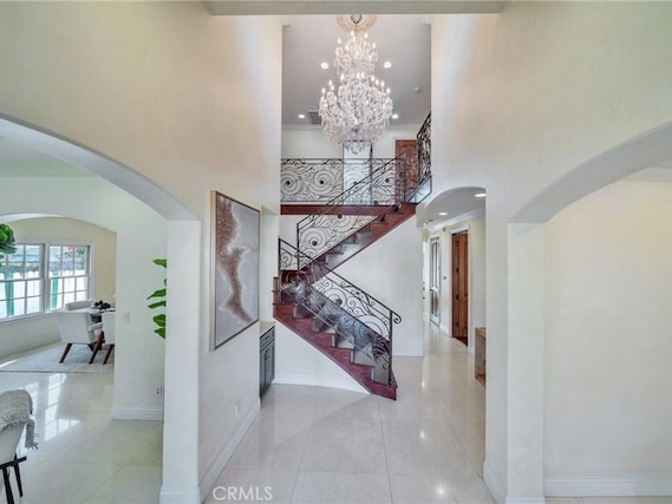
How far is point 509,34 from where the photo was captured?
2.25m

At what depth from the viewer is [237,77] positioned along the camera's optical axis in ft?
10.7

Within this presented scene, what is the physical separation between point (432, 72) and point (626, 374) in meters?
4.70

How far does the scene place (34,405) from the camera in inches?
169

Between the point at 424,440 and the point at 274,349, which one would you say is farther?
the point at 274,349

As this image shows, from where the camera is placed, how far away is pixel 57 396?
15.0ft

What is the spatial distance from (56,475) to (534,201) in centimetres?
455

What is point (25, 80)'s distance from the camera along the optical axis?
3.86ft

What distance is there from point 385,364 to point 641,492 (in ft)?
9.49

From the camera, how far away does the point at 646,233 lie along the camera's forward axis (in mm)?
2548

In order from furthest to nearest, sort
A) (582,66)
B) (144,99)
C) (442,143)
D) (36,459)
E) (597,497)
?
(442,143)
(36,459)
(597,497)
(144,99)
(582,66)

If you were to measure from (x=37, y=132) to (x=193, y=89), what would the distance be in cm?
135

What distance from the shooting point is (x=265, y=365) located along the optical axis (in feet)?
14.8

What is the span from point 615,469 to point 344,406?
9.18ft

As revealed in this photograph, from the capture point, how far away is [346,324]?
515 centimetres

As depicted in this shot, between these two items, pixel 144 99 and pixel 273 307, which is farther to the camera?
pixel 273 307

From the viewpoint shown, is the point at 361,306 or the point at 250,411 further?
the point at 361,306

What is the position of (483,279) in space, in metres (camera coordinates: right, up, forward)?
(2.82, -0.52, 5.70)

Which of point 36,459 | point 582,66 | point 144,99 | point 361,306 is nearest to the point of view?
point 582,66

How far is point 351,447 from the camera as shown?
3192 millimetres

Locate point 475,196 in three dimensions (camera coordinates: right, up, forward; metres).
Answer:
(2.02, 0.80, 4.34)

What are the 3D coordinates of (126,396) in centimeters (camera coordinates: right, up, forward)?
(-253, -176, 390)

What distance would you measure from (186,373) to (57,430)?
257cm
